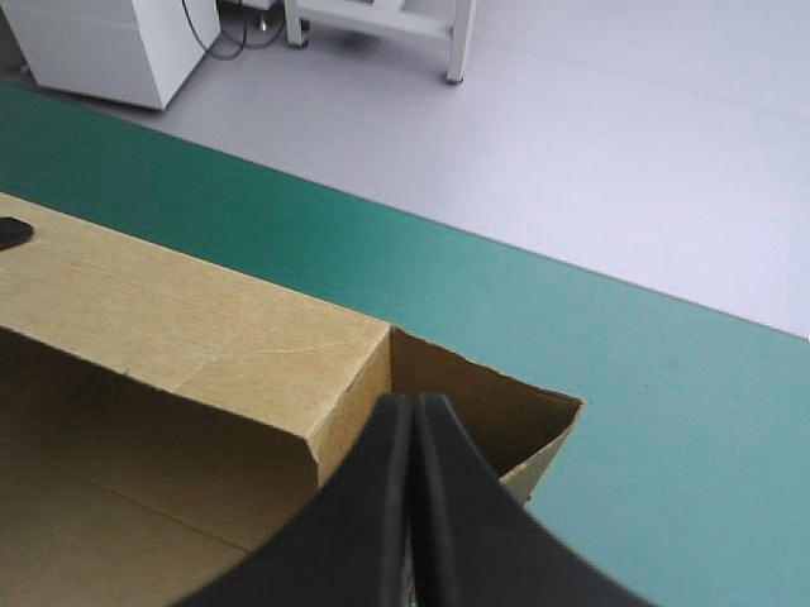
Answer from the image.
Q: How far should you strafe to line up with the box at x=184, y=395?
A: 101 mm to the left
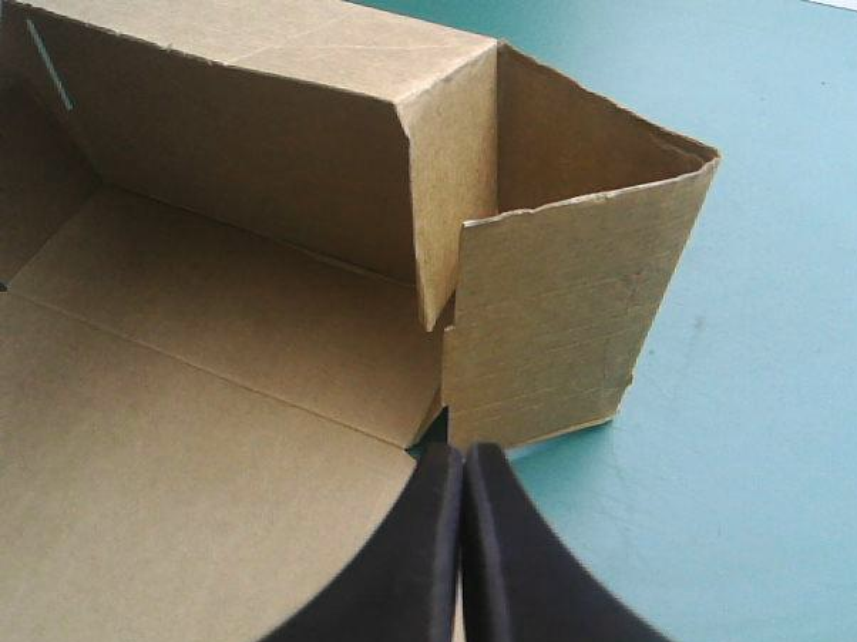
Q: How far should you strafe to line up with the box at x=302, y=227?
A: 96 mm to the left
